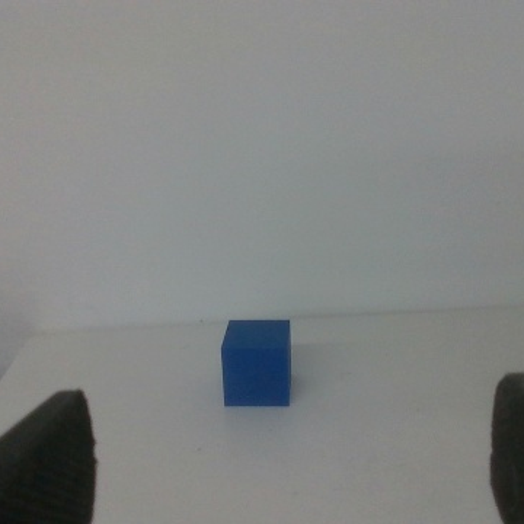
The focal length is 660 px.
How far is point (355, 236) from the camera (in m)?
0.65
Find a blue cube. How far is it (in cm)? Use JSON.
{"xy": [255, 347], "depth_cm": 49.8}
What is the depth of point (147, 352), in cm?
62.0
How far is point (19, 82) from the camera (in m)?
0.59
